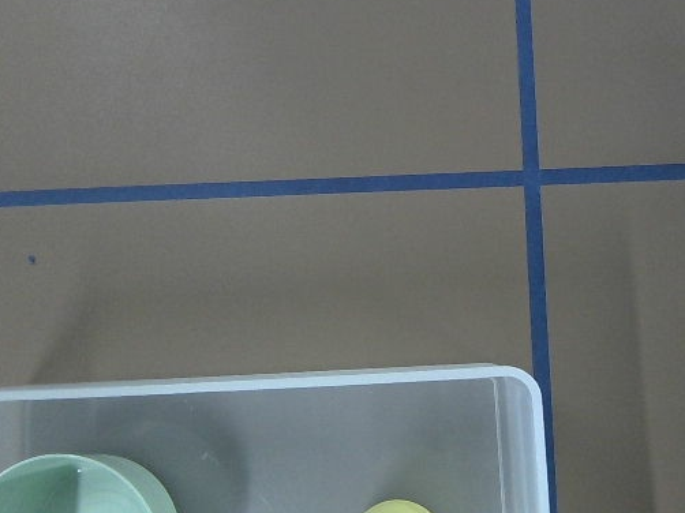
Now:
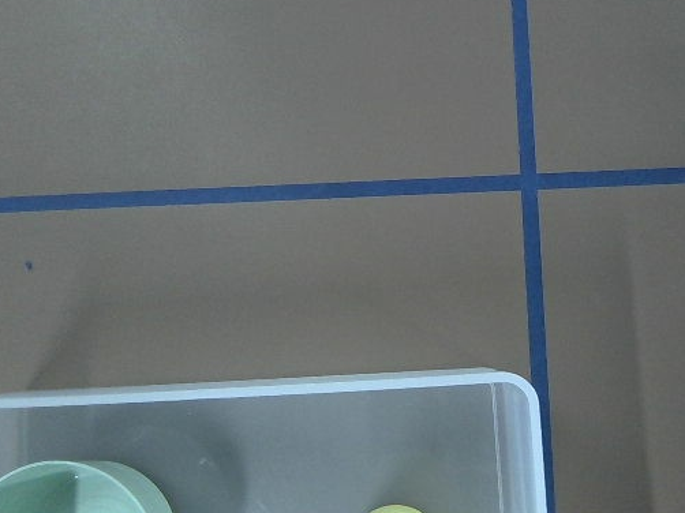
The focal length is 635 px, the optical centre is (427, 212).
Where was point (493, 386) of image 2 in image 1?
[495, 381]
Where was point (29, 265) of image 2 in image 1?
[32, 259]
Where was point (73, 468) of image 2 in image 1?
[75, 462]
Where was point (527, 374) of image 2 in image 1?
[529, 369]
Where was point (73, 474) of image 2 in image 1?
[75, 467]
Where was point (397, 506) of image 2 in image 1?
[399, 501]
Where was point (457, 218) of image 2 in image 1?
[460, 214]
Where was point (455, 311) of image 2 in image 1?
[457, 307]
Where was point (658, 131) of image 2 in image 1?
[661, 128]
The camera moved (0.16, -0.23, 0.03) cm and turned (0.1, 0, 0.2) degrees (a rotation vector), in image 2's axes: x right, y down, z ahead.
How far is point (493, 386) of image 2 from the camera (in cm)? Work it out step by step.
Same point in image 1: (495, 381)
Lens distortion: small
With the camera's turn undone = (495, 381) rotated by (-0.1, 0, -0.2) degrees = (496, 382)
Shift in y = 382 - 386 = -4 px, too small to triangulate
Depth ≈ 36.9 cm
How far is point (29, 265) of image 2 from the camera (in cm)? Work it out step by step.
Same point in image 1: (32, 259)
Lens distortion: small
With the camera's turn undone = (32, 259) rotated by (-0.1, 0, -0.2) degrees = (32, 261)
Shift in y = 261 - 265 = -4 px, too small to triangulate
Depth ≈ 39.8 cm
